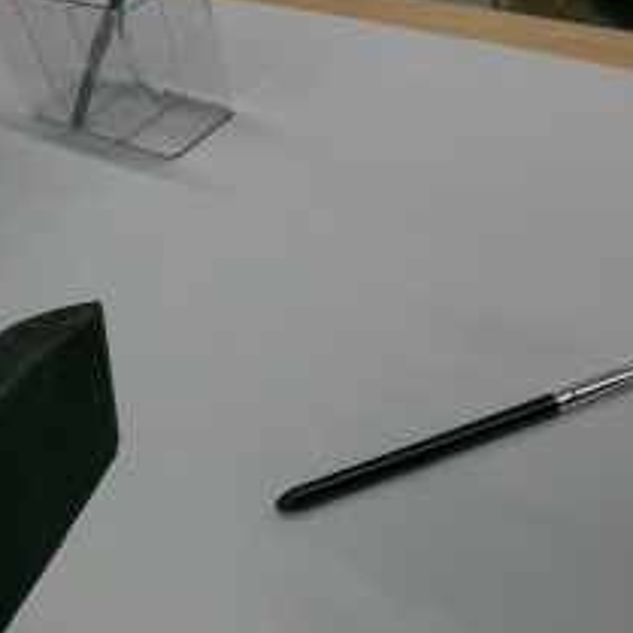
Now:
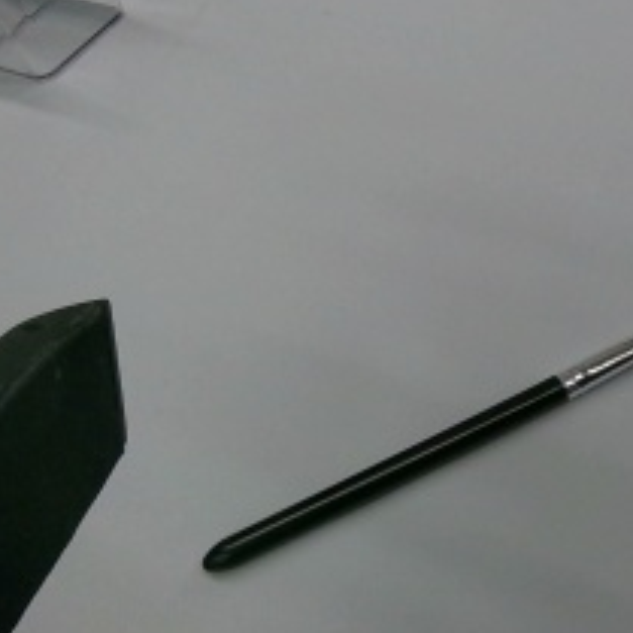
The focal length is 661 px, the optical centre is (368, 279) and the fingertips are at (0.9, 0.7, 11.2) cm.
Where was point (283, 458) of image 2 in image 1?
[340, 437]
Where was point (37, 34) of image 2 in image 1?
[169, 125]
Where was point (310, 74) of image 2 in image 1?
[377, 165]
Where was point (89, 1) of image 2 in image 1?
[209, 102]
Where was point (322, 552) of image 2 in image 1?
[367, 504]
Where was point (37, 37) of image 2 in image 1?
[169, 127]
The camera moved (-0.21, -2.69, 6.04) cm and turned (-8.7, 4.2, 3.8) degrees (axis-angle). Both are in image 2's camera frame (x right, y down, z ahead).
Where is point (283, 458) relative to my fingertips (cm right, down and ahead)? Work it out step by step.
Match in image 1: (340, 437)
Lens distortion: small
Without the rotation = (340, 437) rotated by (8.7, -4.2, -3.8) degrees = (300, 337)
Shift in y = 337 - 458 = -121 px
Pixels from centre = 337 - 279 = 58 px
Depth = (focal length * move down - pixels from centre * move ahead) / shift = (661 * (-2.69) - 58 * 6.04) / (-121) = (-1778.09 - 350.32) / (-121) = -2128.41 / (-121) = 17.6 cm
Right of the camera = (x - centre x) * depth / focal length = (283 - 368) * 17.6 / 661 = -2.3 cm
Down from the camera = (y - centre y) * depth / focal length = (458 - 279) * 17.6 / 661 = 4.8 cm
Offset = (right, down, depth) - fingertips = (-2.3, 4.8, 17.6) - (0.9, 0.7, 11.2) = (-3.2, 4.1, 6.4) cm
Between the fingers? no
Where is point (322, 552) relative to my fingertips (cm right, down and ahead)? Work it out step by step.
Match in image 1: (367, 504)
Lens distortion: small
Without the rotation = (367, 504) rotated by (8.7, -4.2, -3.8) degrees = (331, 398)
Shift in y = 398 - 552 = -154 px
Pixels from centre = 398 - 279 = 119 px
Depth = (focal length * move down - pixels from centre * move ahead) / shift = (661 * (-2.69) - 119 * 6.04) / (-154) = (-1778.09 - 718.76) / (-154) = -2496.85 / (-154) = 16.2 cm
Right of the camera = (x - centre x) * depth / focal length = (322 - 368) * 16.2 / 661 = -1.1 cm
Down from the camera = (y - centre y) * depth / focal length = (552 - 279) * 16.2 / 661 = 6.7 cm
Offset = (right, down, depth) - fingertips = (-1.1, 6.7, 16.2) - (0.9, 0.7, 11.2) = (-2.0, 6.0, 5.0) cm
Between the fingers? no
